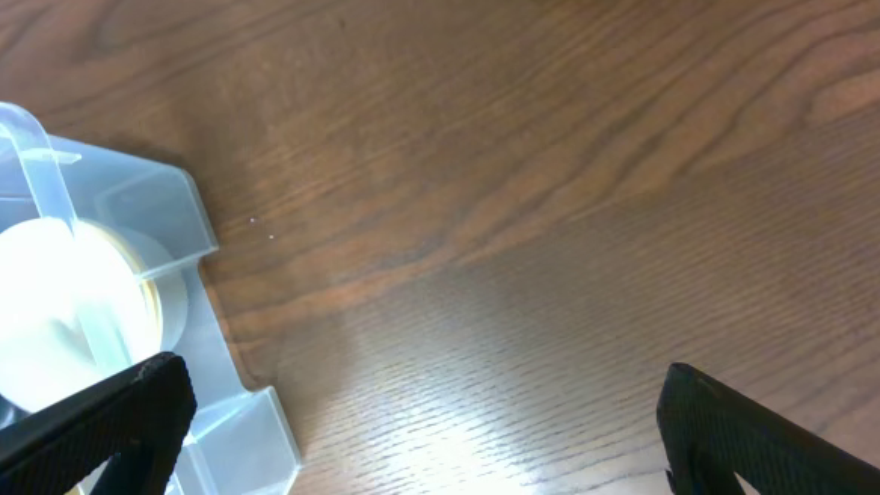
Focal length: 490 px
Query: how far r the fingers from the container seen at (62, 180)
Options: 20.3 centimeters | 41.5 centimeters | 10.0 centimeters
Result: 20.3 centimeters
